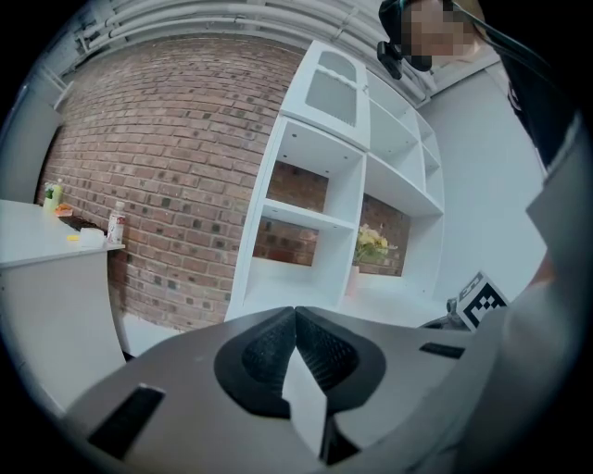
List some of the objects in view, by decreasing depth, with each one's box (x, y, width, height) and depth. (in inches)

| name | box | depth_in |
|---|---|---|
| yellow flower bouquet | [353, 224, 37, 42] | 20.8 |
| pink vase | [346, 266, 14, 30] | 20.5 |
| white shelving cabinet | [227, 42, 218, 278] | 13.3 |

